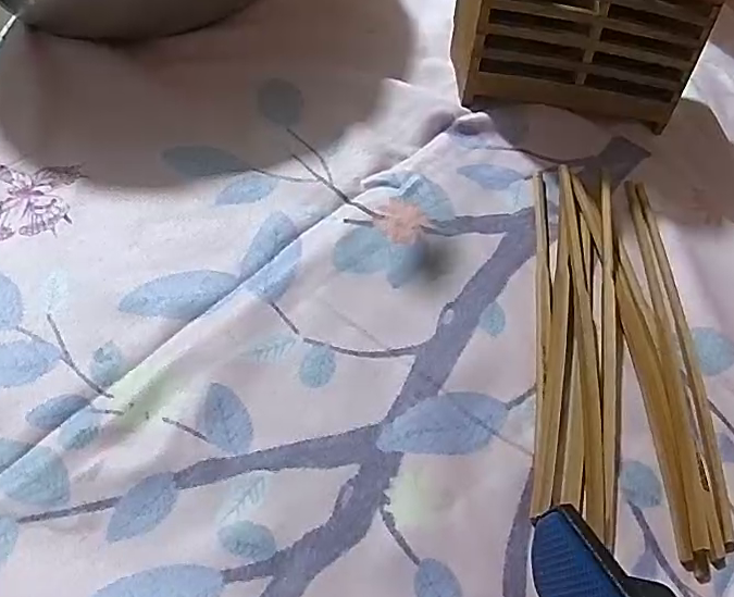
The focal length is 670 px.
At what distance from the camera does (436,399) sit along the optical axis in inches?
10.98

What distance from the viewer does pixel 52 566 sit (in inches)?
8.39

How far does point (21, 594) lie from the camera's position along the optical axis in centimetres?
20.3

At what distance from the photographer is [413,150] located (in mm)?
363

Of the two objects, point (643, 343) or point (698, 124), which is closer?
point (643, 343)

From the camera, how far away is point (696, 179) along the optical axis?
38.4cm

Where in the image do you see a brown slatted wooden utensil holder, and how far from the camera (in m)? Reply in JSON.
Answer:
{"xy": [588, 13], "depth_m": 0.336}

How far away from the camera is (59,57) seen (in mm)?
369

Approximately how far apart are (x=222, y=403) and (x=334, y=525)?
2.66 inches

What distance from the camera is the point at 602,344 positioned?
0.31 meters

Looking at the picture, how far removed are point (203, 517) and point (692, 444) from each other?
0.22 meters

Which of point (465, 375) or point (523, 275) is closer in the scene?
point (465, 375)

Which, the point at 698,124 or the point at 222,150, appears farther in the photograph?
the point at 698,124

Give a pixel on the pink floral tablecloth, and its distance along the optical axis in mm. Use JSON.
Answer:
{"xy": [220, 348], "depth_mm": 280}

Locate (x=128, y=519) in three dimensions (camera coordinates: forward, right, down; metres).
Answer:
(0.232, -0.089, 0.084)

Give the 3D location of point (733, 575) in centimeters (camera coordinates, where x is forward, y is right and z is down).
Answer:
(24.6, 16.6, 11.7)

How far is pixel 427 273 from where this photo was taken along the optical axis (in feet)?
1.04

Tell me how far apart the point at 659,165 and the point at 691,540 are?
0.755ft

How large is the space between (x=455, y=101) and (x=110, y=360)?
25.1cm
